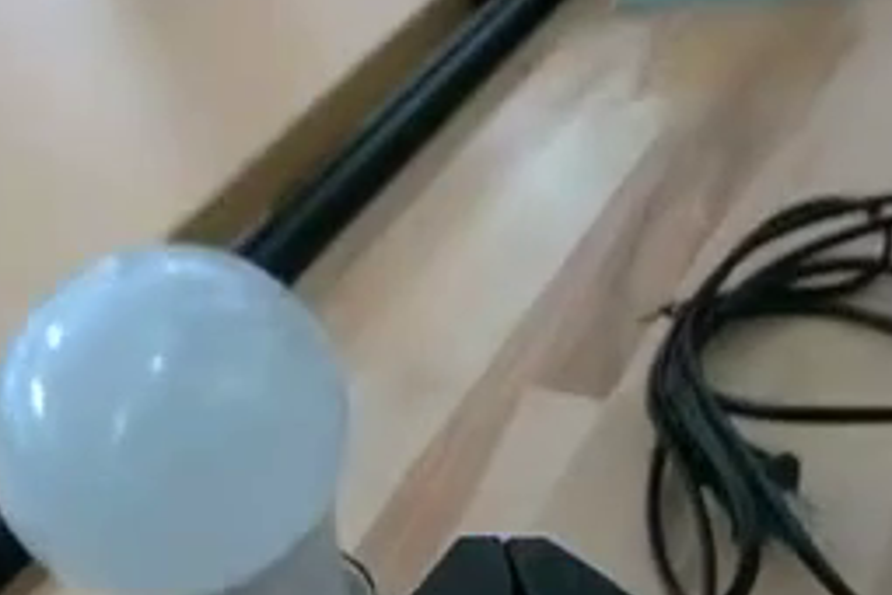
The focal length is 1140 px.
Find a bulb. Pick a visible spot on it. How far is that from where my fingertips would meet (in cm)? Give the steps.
Where the fingertips would meet: at (506, 586), depth ≈ 11.0 cm
Bulb: at (169, 446), depth ≈ 17.4 cm
Ahead = object depth - fingertip depth = 17.4 - 11.0 = 6.4 cm
Right of the fingertips ≈ -4.6 cm
Down from the fingertips ≈ -1.0 cm
Total distance = sqrt(ahead^2 + right^2 + down^2) = sqrt(6.4^2 + (-4.6)^2 + (-1.0)^2) = 7.9 cm
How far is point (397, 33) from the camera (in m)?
0.606
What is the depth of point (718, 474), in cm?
29.8
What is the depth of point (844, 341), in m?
0.347
